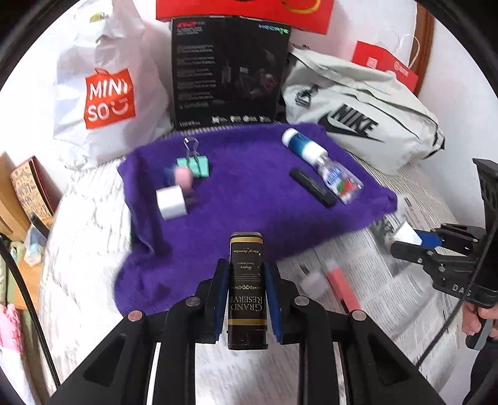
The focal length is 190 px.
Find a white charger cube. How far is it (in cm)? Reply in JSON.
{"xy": [171, 202], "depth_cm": 19.6}
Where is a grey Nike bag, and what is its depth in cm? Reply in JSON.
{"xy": [358, 112], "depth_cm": 28.5}
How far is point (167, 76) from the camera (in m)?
0.252
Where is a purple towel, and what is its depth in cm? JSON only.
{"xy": [249, 199], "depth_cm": 23.9}
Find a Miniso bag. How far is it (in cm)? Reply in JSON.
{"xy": [106, 93], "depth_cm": 16.9}
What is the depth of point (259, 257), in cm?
12.3
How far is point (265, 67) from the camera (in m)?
0.276
